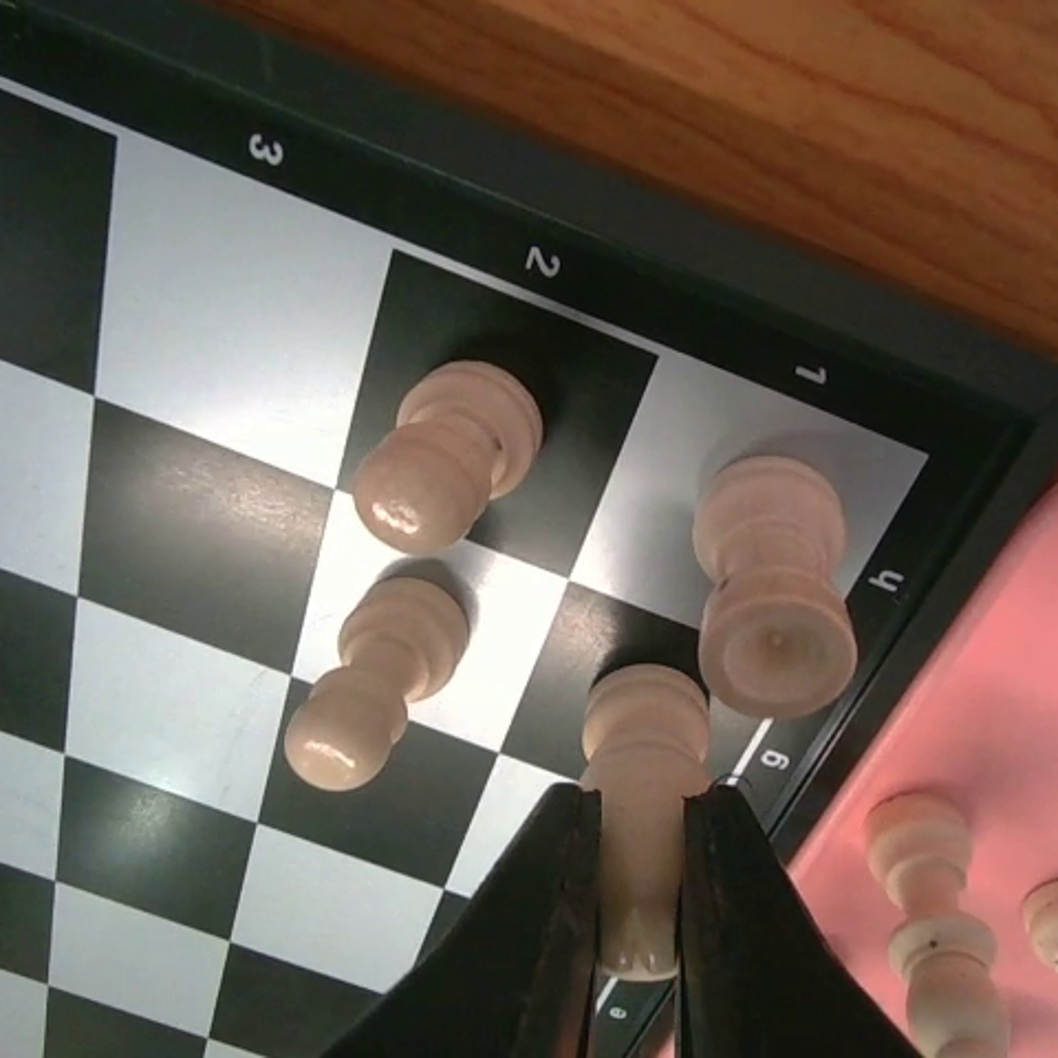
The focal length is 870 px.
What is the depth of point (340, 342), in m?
0.100
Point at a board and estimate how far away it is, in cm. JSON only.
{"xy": [199, 287], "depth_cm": 9.9}
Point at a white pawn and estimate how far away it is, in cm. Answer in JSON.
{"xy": [942, 948], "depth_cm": 11.6}
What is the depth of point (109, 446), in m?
0.109
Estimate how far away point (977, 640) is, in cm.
12.3
